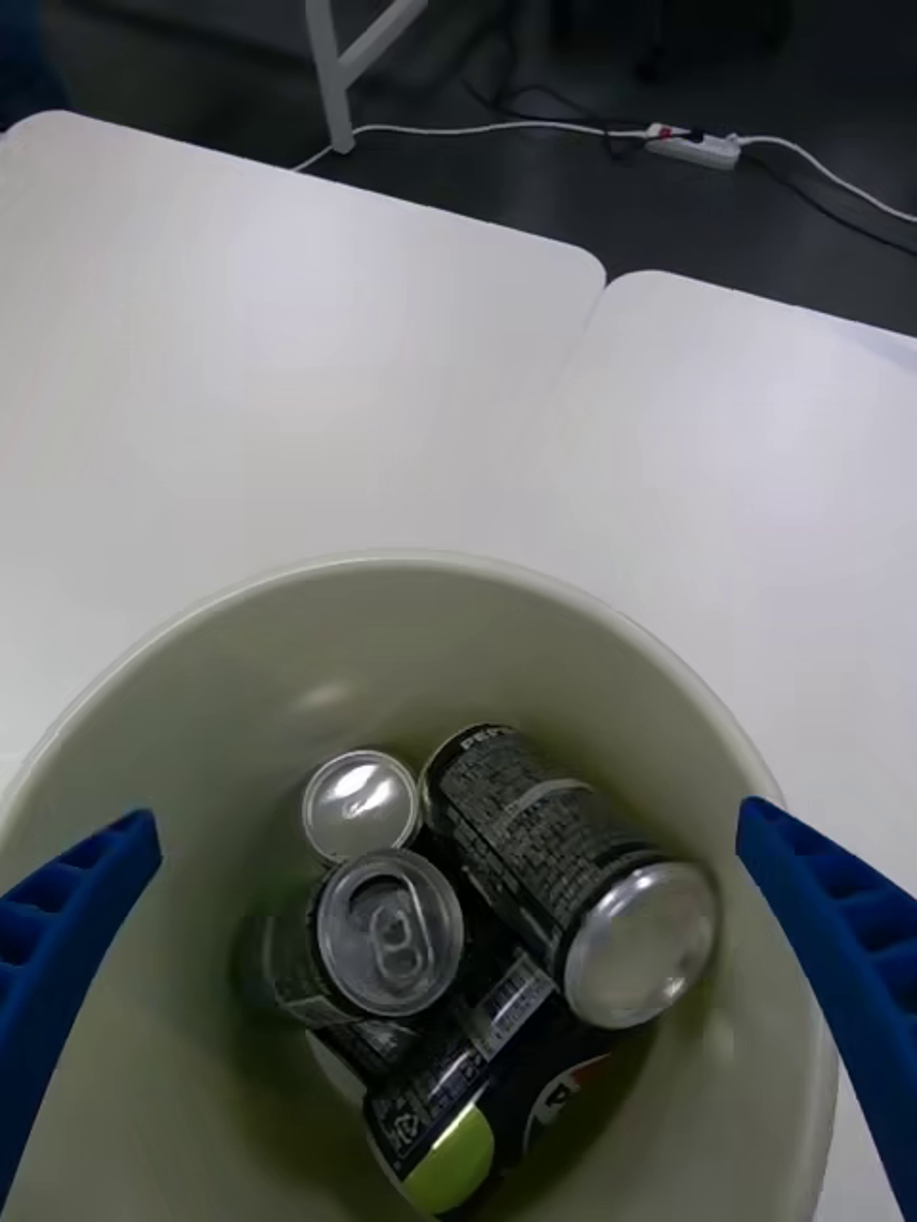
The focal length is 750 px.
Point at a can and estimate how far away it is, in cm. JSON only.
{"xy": [616, 923], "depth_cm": 20.3}
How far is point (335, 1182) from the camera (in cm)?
25.5
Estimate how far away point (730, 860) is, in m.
0.202
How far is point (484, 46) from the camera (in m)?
2.224
